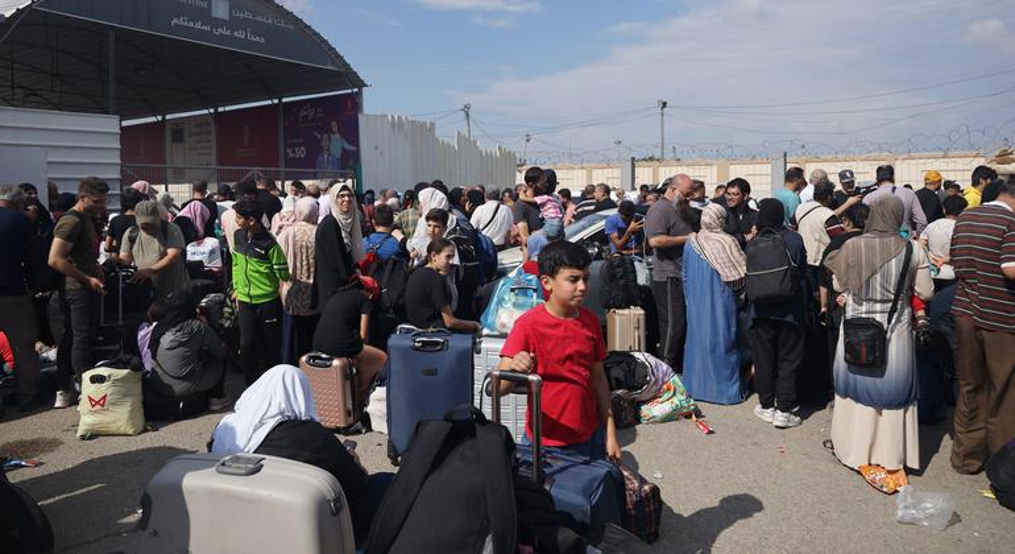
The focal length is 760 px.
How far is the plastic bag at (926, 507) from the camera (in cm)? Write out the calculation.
Edge pixels: (895, 504), (958, 515)
Actual size ≈ 37.3 cm
Size in pixels = √((958 - 895)² + (515 - 504)²) = 64 px
Depth = focal length × actual size / size in pixels = 760 × 37.3 / 64 = 442.9 cm
